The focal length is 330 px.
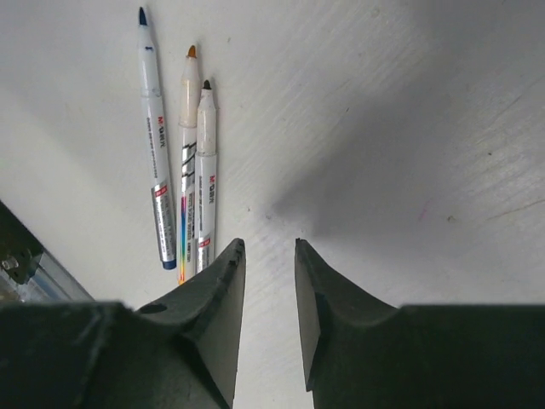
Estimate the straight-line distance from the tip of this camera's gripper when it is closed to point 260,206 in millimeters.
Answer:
21

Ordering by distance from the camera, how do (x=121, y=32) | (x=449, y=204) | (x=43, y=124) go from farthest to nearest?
(x=43, y=124) → (x=121, y=32) → (x=449, y=204)

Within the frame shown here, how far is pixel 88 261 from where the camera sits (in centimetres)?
25.0

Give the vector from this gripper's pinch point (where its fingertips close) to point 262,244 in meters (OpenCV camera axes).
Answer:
(-0.004, 0.002, 0.020)

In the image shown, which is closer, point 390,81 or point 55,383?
point 55,383

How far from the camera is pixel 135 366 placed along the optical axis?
0.126 ft

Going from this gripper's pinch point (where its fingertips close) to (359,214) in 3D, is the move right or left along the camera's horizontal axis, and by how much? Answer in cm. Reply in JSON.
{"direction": "right", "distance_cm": 3.8}

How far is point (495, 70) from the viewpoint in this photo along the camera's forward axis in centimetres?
10.1

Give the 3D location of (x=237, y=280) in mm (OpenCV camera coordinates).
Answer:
(-12, 24, 108)

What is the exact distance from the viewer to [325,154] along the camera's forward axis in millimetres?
135

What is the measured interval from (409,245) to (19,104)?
0.791 ft

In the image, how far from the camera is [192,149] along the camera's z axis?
0.532 feet

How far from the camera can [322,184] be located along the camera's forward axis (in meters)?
0.14

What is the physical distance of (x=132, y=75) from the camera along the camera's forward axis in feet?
0.52

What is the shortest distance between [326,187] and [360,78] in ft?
0.15

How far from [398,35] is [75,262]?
268 millimetres

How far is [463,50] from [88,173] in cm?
20.5

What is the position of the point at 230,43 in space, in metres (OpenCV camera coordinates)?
(-0.017, -0.066, 0.133)

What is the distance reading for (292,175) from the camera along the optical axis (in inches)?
5.73

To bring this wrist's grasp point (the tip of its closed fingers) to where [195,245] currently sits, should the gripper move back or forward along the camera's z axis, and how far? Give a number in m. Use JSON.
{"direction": "forward", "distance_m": 0.033}

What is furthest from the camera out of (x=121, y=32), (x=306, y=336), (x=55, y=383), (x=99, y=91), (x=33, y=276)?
(x=33, y=276)

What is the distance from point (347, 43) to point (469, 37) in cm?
3.7

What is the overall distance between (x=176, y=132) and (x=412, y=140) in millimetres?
108

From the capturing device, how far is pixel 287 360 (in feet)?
0.65

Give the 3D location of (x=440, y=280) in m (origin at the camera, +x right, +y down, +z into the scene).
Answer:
(0.069, 0.031, 0.136)

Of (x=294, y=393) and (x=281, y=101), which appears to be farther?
(x=294, y=393)

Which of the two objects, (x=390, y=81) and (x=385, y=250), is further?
(x=385, y=250)
